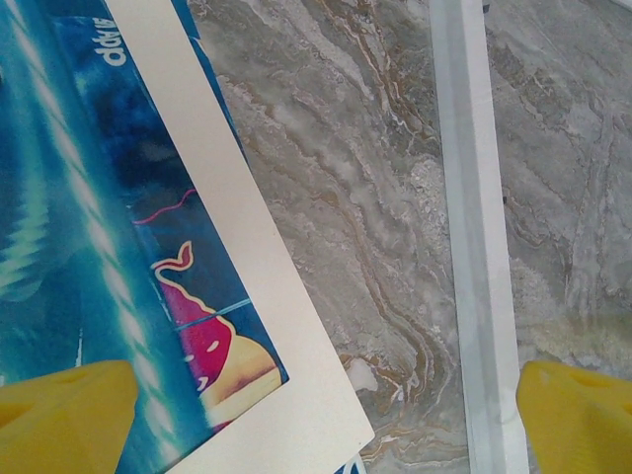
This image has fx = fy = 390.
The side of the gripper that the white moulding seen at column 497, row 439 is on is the right.
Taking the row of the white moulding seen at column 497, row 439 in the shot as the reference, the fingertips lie above it.
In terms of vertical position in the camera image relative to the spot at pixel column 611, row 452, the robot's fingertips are further up.
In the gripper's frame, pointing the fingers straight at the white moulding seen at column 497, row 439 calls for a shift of 95 millimetres to the right and 120 millimetres down.
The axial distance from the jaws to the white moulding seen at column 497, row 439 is 75 millimetres.
